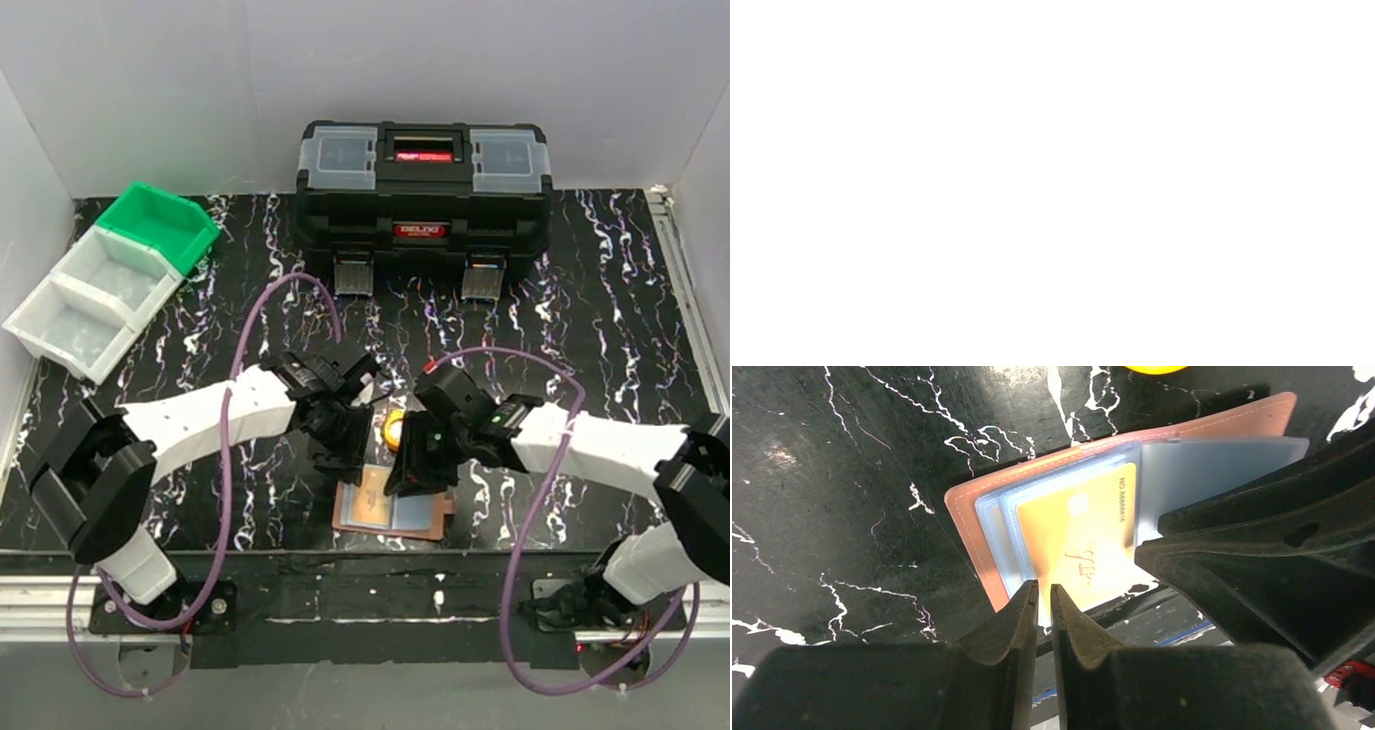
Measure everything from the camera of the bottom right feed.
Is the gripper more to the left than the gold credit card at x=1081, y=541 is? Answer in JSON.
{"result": true}
